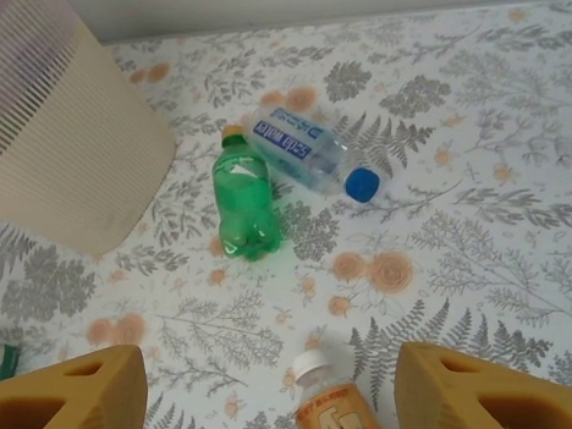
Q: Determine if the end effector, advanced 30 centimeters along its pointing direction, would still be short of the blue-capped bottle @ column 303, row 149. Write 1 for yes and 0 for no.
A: 1
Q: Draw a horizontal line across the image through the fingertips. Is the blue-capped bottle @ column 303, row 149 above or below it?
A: Above.
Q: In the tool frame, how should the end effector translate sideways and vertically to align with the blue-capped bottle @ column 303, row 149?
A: Right 35 millimeters and down 103 millimeters.
